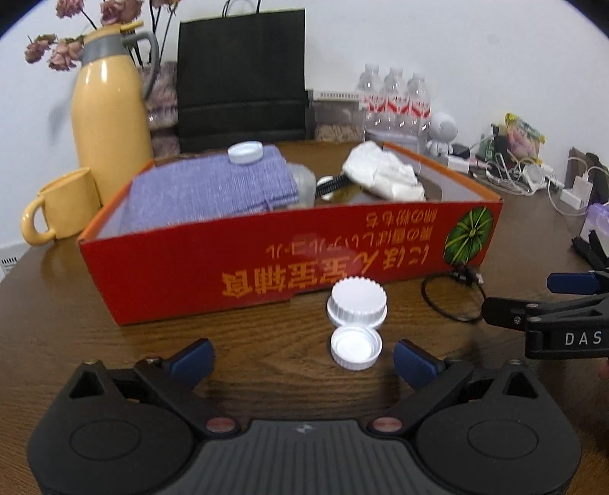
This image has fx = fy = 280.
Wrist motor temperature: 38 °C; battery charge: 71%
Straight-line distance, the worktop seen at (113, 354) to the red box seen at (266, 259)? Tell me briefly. About 124 millimeters apart.
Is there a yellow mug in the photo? Yes, there is a yellow mug on the left.
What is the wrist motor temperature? 38 °C
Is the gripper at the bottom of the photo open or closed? The gripper is open, with its two jaws apart.
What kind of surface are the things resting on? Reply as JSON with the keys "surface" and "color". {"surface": "wood-grain tabletop", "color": "brown"}
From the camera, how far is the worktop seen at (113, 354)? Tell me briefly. Roughly 154 millimeters.
